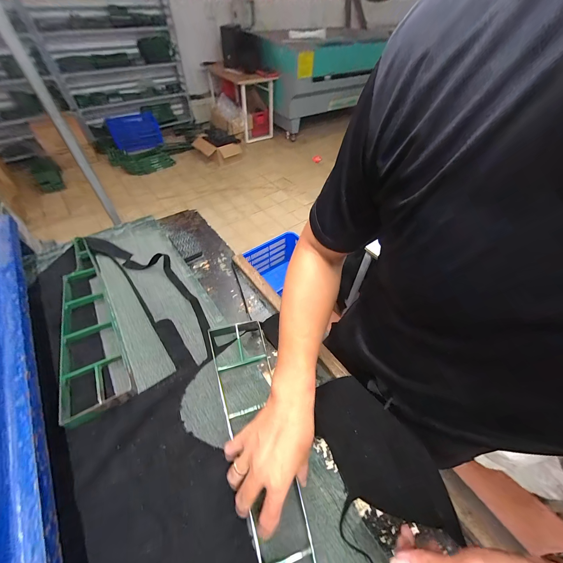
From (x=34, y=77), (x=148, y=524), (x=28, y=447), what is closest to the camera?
(x=28, y=447)

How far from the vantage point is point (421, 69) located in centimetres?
17.2

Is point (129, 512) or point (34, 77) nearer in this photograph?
point (129, 512)

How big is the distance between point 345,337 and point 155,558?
0.421 m

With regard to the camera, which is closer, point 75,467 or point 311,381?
point 311,381

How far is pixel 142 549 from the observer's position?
1.035 ft

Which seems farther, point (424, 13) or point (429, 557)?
point (429, 557)

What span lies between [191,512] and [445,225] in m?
0.468

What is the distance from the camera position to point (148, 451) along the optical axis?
1.259ft

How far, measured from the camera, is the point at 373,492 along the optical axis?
0.386 metres

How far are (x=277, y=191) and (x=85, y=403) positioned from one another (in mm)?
2699

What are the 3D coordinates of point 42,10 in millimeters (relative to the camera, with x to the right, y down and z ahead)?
(-1415, -1607, 1468)

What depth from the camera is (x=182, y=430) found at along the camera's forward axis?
40.6cm

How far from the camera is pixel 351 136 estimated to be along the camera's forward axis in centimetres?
25.2

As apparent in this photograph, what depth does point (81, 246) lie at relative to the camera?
0.646 meters

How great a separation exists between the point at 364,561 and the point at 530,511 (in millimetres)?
1533

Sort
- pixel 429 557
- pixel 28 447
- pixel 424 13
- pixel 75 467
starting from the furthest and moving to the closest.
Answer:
1. pixel 75 467
2. pixel 28 447
3. pixel 429 557
4. pixel 424 13

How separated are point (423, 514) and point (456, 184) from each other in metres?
0.464

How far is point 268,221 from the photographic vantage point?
98.38 inches

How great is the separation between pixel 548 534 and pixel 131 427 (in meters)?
1.790

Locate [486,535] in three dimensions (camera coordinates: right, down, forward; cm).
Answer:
(27.4, 34.1, 33.2)

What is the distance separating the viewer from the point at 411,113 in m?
0.181

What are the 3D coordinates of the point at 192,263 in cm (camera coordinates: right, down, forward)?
(-24.2, -4.8, 67.8)
